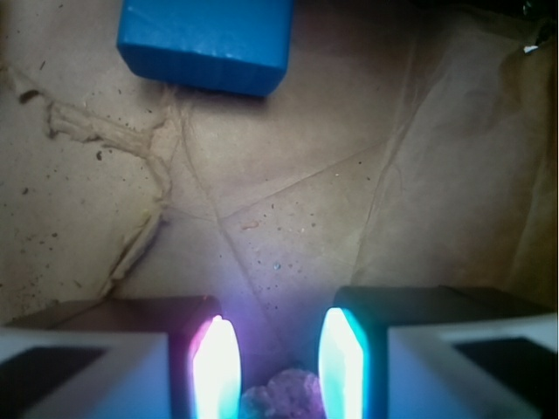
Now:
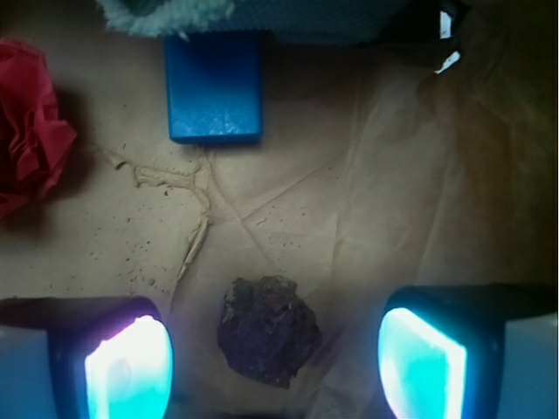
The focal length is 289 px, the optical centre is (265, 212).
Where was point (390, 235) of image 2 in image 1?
[434, 271]
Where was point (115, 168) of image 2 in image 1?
[19, 101]
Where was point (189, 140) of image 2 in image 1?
[155, 59]
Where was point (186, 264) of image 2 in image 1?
[113, 281]
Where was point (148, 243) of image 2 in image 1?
[56, 236]
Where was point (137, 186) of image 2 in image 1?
[50, 136]
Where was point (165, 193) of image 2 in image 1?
[98, 156]
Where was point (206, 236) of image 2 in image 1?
[157, 237]
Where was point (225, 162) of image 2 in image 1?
[208, 123]
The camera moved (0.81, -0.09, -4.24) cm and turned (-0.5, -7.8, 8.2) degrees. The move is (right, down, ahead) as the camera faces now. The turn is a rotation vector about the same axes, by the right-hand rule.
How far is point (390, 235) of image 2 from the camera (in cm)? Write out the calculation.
Match in image 1: (434, 271)
Lens distortion: small
Without the rotation = (434, 271) rotated by (0.5, 7.8, -8.2) degrees = (499, 244)
Parallax in x = 499 − 390 = 109 px
Pixels from centre = 499 − 265 = 234 px
Depth = (focal length × move right − pixels from centre × move ahead) / parallax = (289 × 0.81 − 234 × (-4.24)) / 109 = (234.09 − (-992.16)) / 109 = 1226.25 / 109 = 11.2 cm
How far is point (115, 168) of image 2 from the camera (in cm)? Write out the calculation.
Match in image 1: (19, 101)
Lens distortion: too large to triangulate
Estimated depth ≈ 10.7 cm
